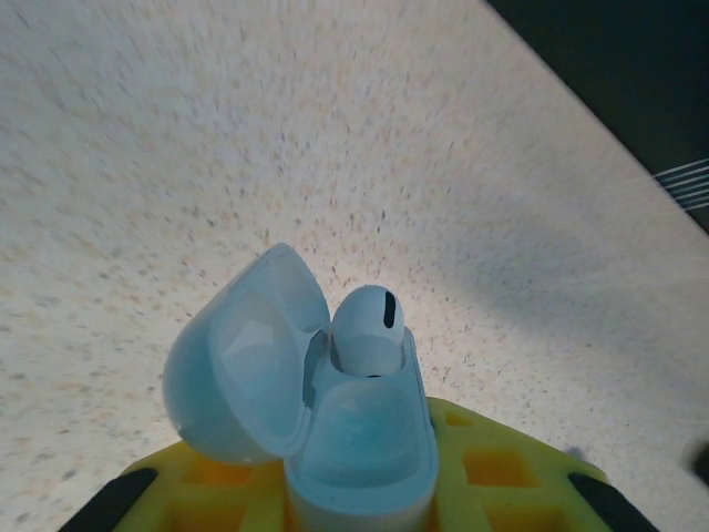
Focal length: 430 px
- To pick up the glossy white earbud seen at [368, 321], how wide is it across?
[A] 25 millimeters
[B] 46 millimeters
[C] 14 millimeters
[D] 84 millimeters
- C
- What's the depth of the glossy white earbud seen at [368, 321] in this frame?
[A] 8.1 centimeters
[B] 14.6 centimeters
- A
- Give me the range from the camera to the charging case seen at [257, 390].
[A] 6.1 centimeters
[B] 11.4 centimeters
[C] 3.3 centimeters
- A
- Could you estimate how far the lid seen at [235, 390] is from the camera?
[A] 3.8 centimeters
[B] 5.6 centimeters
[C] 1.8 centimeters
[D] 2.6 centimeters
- B
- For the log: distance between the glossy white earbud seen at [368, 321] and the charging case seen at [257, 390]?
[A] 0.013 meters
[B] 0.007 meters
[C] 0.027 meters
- C
